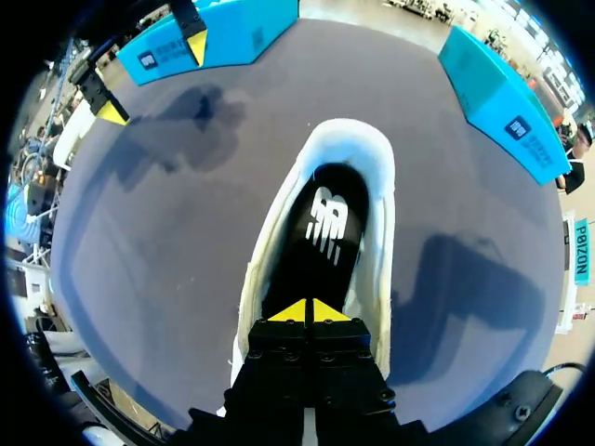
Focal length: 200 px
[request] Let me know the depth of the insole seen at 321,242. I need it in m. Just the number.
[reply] 0.130
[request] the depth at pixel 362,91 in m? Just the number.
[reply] 0.231
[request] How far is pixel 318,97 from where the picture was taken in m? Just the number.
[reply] 0.225
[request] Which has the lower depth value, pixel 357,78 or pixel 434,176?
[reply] pixel 434,176
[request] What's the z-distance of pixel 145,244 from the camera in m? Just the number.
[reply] 0.179
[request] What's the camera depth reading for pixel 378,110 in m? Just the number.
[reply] 0.224
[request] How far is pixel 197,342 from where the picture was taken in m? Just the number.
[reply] 0.160
